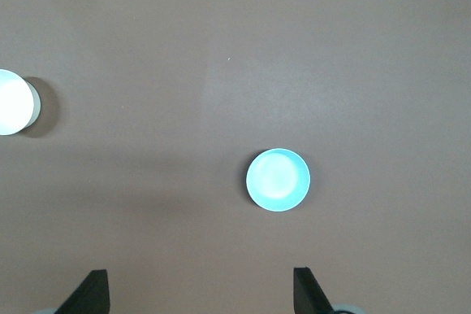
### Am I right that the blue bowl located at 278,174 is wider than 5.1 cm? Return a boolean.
True

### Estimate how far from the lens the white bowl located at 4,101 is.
59.7 cm

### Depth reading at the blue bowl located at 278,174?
62.5 cm

